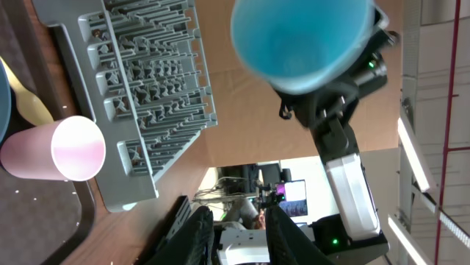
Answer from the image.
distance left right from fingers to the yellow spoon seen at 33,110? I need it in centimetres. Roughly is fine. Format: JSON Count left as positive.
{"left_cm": 26}
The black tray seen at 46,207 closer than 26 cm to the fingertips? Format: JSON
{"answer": false}
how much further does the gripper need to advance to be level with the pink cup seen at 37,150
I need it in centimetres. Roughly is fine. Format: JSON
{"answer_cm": 14}
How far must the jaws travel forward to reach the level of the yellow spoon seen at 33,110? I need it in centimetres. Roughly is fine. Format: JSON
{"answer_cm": 21}
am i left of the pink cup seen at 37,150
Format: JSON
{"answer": false}
